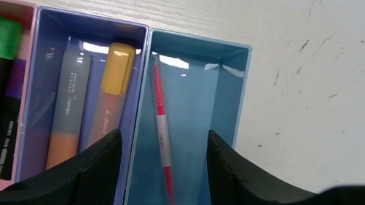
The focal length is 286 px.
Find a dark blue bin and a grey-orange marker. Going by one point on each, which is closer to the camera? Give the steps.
Dark blue bin: pixel (88, 17), depth ≈ 18.9 cm
Grey-orange marker: pixel (70, 119), depth ≈ 24.3 cm
Compare the depths: 18.9 < 24.3
Answer: dark blue bin
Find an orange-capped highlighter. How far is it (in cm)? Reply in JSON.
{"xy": [113, 101], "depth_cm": 24.6}
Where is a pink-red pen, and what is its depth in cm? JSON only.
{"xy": [163, 137], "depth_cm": 26.7}
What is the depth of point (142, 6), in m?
0.262
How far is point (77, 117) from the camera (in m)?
0.247
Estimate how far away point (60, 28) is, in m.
0.224
